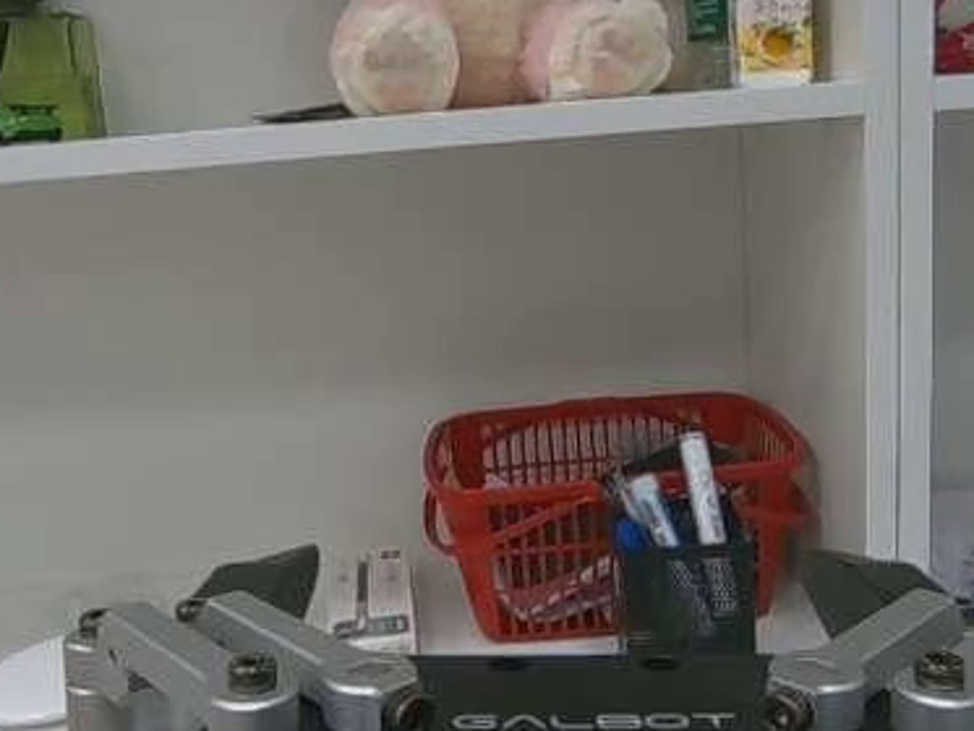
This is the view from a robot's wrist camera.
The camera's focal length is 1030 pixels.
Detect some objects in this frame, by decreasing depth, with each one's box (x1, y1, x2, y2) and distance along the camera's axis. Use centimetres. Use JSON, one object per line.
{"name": "white small box", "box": [308, 548, 418, 655], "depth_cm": 70.1}
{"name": "red plastic basket", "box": [426, 394, 809, 642], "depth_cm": 61.7}
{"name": "black pen holder", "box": [619, 533, 757, 658], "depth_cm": 55.0}

